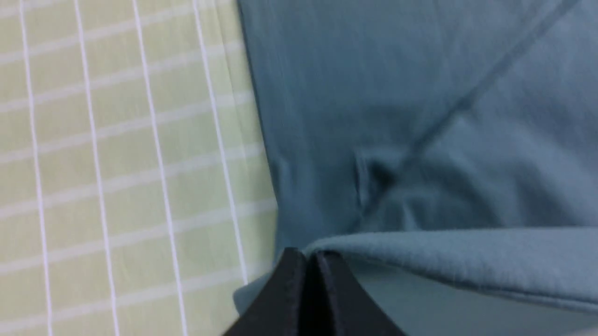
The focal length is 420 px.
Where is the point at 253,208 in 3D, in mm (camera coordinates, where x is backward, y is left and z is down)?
(-296, 33, 25)

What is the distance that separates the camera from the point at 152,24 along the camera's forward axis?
334 mm

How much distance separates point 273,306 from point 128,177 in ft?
0.85

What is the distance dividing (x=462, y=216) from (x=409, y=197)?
36 mm

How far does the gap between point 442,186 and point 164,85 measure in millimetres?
217

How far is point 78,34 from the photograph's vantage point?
33.9 centimetres

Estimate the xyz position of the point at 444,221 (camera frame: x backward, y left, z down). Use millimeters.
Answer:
(-279, -95, 32)

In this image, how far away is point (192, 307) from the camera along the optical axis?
28.7cm

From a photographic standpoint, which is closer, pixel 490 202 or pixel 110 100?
pixel 490 202

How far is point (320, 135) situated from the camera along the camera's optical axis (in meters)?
0.30

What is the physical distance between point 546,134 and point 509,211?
59mm

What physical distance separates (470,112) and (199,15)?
21.6 centimetres

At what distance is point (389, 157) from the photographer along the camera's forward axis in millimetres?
292

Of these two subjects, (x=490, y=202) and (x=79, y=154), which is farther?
(x=79, y=154)

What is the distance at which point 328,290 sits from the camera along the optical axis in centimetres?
9.1

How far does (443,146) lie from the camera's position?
288mm

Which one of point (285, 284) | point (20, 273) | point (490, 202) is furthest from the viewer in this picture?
point (20, 273)

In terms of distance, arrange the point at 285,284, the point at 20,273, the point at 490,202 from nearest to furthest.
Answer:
the point at 285,284 < the point at 490,202 < the point at 20,273

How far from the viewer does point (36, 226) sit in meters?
0.31

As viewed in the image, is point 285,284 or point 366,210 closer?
point 285,284

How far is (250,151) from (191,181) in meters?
0.05

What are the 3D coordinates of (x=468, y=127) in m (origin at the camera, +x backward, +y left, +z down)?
(-0.289, -0.115, -0.032)

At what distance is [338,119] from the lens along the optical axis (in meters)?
0.30
